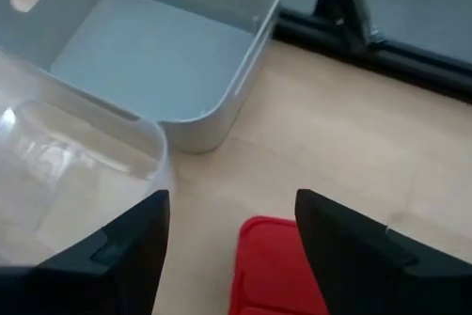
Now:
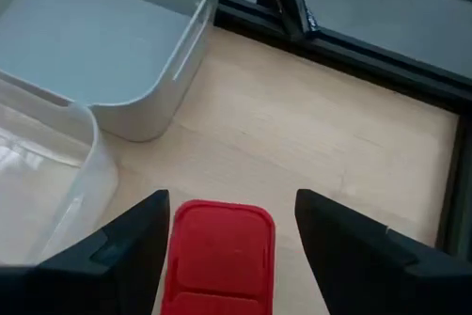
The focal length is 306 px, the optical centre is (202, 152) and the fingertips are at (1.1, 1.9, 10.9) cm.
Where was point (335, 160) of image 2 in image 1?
[399, 177]
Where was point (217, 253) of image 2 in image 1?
[283, 271]
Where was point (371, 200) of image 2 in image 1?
[442, 222]
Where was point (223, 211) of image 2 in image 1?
[285, 228]
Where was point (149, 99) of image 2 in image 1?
[213, 116]
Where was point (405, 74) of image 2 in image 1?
out of view
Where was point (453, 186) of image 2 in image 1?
out of view
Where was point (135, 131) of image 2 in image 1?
[195, 144]
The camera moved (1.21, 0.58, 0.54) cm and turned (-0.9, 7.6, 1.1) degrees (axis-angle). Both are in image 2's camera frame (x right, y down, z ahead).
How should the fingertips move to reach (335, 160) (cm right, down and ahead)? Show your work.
In image 1: (399, 177)
Lens distortion: small, but there's too little parallax to triangulate reliably
Depth ≈ 23.2 cm
Right of the camera = (x − centre x) × depth / focal length = (335 − 202) × 23.2 / 306 = 10.1 cm
Down from the camera = (y − centre y) × depth / focal length = (160 − 152) × 23.2 / 306 = 0.6 cm
From the fingertips = (right, down, depth) − fingertips = (10.1, 0.6, 23.2) − (1.1, 1.9, 10.9) = (9.0, -1.3, 12.3) cm
Is that point where the fingertips would close? no
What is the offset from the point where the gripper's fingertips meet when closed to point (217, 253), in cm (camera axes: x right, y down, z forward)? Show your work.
In image 1: (283, 271)
Lens distortion: small
Without the rotation = (283, 271) rotated by (0.9, -7.6, -1.1) degrees = (243, 261)
Shift in x = 243 − 217 = 26 px
Pixels from centre = 243 − 202 = 41 px
Depth = (focal length × move right − pixels from centre × move ahead) / shift = (306 × 1.21 − 41 × 0.54) / 26 = (370.26 − 22.14) / 26 = 348.12 / 26 = 13.4 cm
Right of the camera = (x − centre x) × depth / focal length = (217 − 202) × 13.4 / 306 = 0.7 cm
Down from the camera = (y − centre y) × depth / focal length = (253 − 152) × 13.4 / 306 = 4.4 cm
From the fingertips = (right, down, depth) − fingertips = (0.7, 4.4, 13.4) − (1.1, 1.9, 10.9) = (-0.4, 2.5, 2.5) cm
Is that point where the fingertips would close? no
